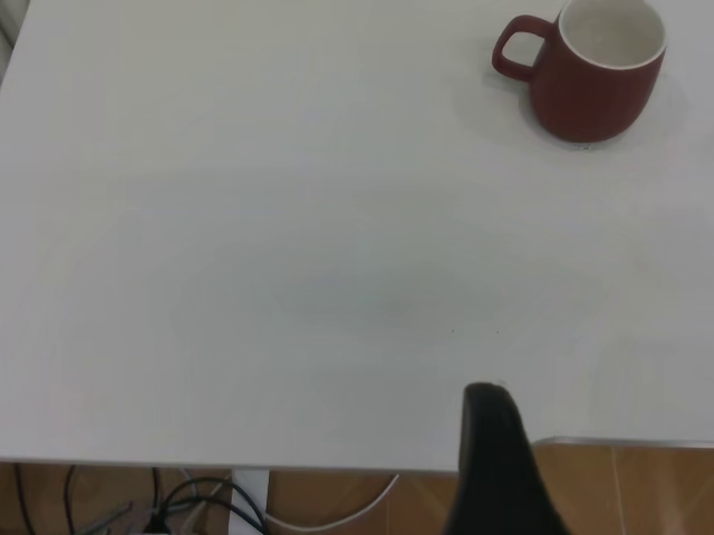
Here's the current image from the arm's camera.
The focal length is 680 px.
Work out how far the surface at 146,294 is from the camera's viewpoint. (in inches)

20.5 in

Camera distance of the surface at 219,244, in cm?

53.8 cm

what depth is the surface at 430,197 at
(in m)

0.553 m

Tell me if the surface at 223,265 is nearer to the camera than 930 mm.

Yep

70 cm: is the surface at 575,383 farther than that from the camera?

Nope

